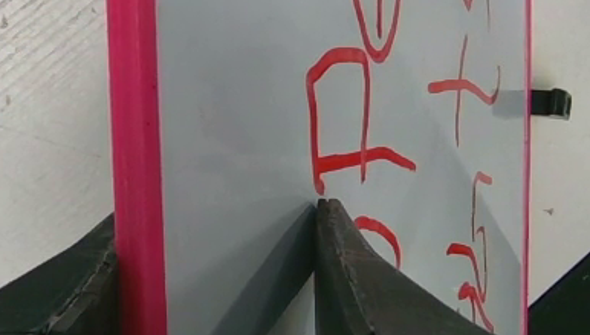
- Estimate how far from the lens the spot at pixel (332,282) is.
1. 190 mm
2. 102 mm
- 2.
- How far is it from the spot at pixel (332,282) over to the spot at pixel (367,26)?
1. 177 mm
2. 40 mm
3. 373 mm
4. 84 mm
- 4.
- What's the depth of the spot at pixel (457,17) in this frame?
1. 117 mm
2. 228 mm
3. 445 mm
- 2.
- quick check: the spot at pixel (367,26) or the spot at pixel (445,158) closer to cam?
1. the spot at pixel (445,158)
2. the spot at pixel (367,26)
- 2.
